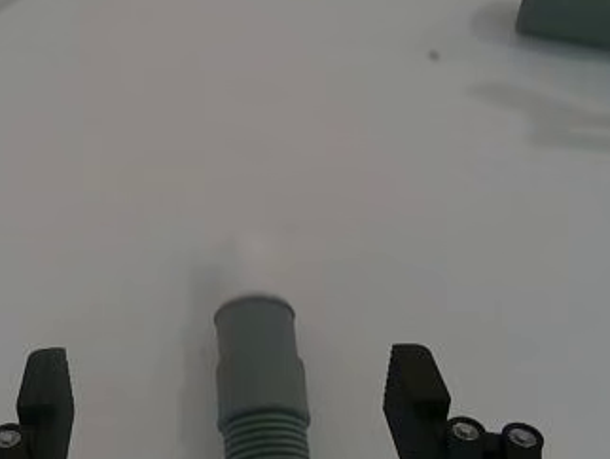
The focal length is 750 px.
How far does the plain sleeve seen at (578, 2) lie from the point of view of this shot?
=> 31.9 centimeters
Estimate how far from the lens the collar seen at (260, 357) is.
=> 21.3 centimeters
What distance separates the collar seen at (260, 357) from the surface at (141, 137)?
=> 13.4 centimeters
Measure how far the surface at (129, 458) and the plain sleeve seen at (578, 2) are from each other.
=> 24.7 centimeters
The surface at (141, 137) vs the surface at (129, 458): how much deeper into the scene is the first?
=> 8.2 centimeters
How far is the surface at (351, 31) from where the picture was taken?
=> 34.5 centimeters
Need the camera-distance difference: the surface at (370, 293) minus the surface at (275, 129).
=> -4.6 centimeters
